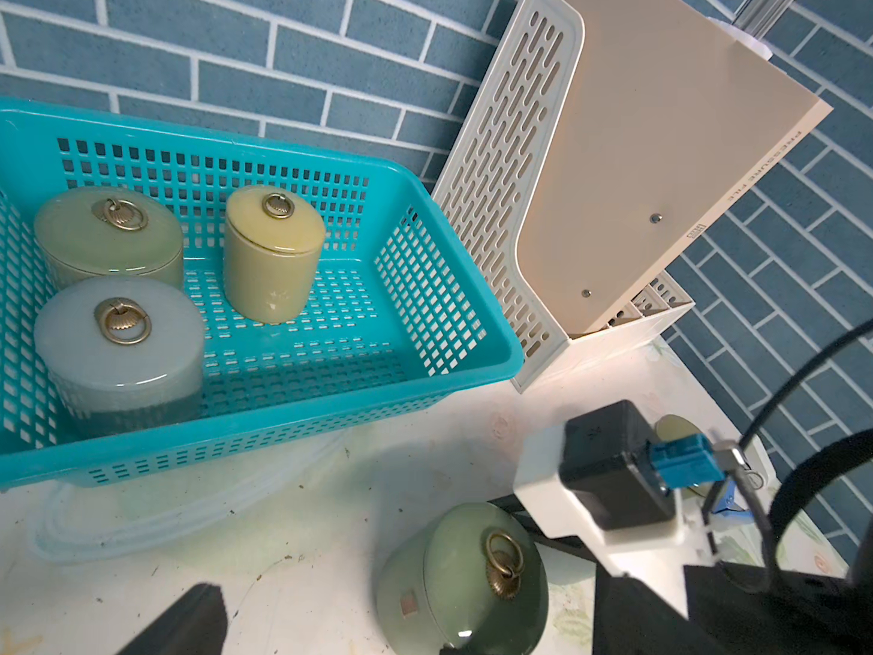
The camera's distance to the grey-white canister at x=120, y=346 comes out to 0.218 m.
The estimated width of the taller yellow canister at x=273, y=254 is 0.076 m.
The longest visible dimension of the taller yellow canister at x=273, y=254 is 0.113 m.
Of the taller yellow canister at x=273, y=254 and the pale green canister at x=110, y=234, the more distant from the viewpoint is the taller yellow canister.
